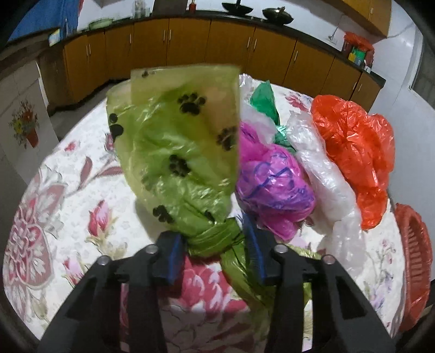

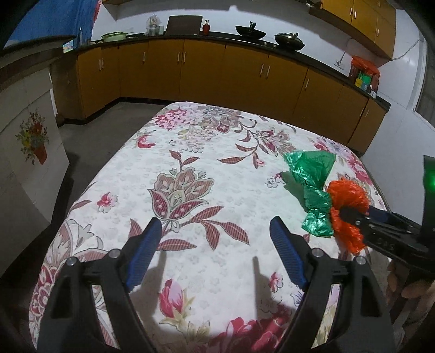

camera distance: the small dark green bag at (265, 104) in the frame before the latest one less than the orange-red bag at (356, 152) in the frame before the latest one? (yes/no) no
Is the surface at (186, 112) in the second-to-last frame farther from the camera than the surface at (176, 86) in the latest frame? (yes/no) no
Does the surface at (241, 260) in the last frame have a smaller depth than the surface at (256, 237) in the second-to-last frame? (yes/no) no
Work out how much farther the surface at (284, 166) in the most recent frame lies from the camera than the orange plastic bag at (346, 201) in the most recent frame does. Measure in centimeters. 9.2 centimetres
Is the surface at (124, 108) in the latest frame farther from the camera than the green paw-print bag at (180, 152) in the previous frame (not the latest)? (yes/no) yes
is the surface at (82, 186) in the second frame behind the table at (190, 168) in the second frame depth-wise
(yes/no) yes
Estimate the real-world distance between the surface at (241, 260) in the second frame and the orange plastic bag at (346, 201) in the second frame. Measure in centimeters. 14.9 centimetres
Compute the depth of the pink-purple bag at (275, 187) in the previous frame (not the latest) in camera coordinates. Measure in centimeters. 11.1 centimetres
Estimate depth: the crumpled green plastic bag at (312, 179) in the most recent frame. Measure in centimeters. 18.8 centimetres
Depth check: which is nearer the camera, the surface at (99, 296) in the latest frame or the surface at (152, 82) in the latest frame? the surface at (99, 296) in the latest frame
